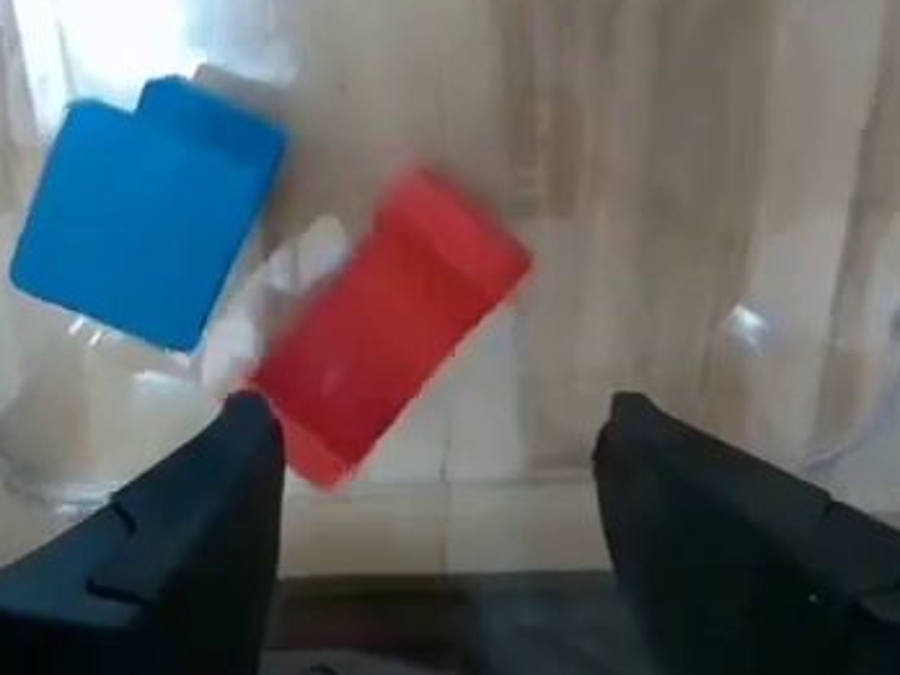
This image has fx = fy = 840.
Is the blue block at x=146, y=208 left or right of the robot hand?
Left.

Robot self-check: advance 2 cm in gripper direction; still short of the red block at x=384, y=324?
Yep.

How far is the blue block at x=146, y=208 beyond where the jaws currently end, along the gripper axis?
21 mm.

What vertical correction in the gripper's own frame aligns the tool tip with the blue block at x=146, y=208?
25 mm up.

